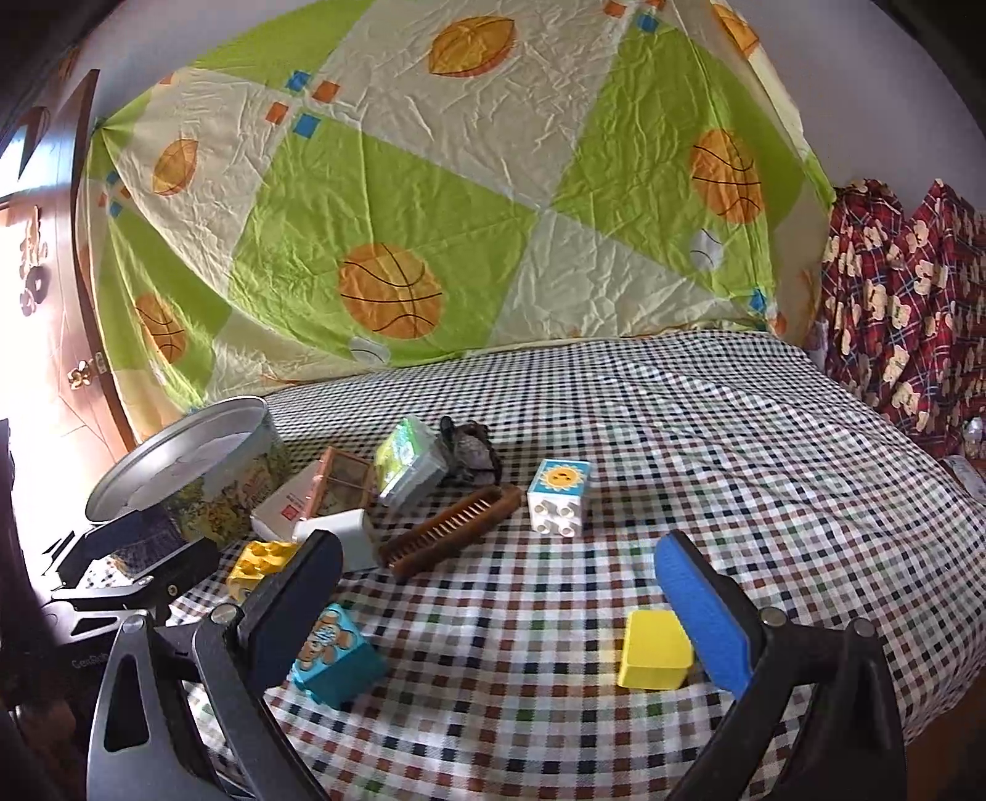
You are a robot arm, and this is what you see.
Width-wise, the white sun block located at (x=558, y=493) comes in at 33 mm.
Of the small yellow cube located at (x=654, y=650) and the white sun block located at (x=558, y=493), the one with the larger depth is the white sun block.
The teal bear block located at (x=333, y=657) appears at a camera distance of 131 mm.
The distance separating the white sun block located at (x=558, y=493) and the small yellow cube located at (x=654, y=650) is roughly 110 mm.
